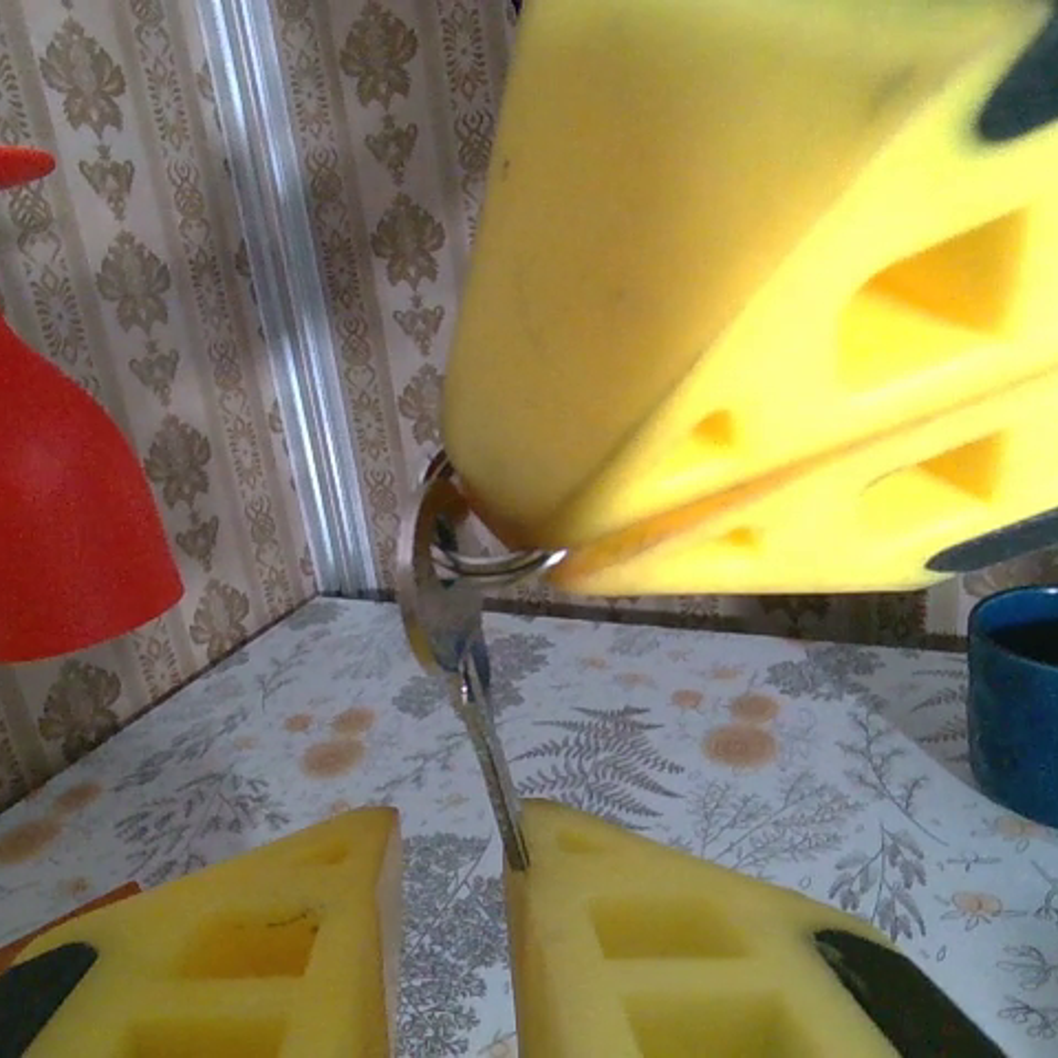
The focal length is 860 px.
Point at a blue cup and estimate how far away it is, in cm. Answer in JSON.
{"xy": [1056, 706], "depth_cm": 35.5}
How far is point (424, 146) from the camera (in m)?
0.651
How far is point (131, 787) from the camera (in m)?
0.530
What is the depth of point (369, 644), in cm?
67.4
